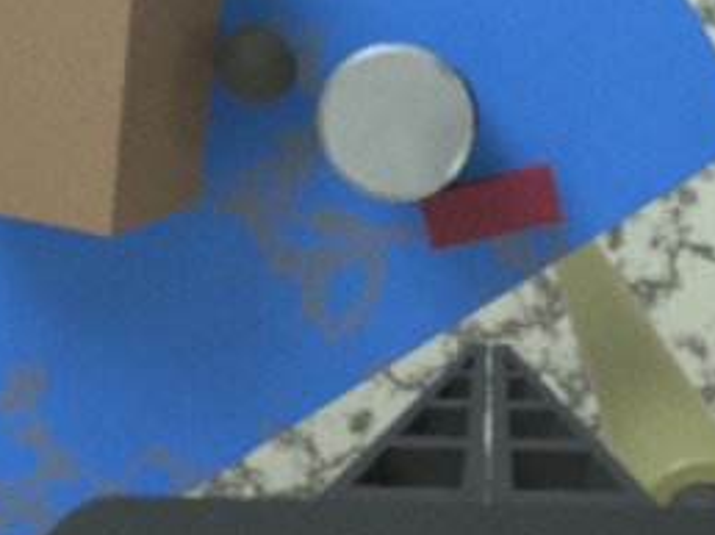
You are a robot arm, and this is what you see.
farther from viewpoint the can at 397,123 vs the block at 491,206 = The block
deeper object, pixel 4,297 vs pixel 672,151 = Pixel 4,297
the ball at 256,65 z distance from camera = 37 centimeters
camera-to-pixel 137,383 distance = 50 centimeters
sensor-to-pixel 364,34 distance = 39 centimeters
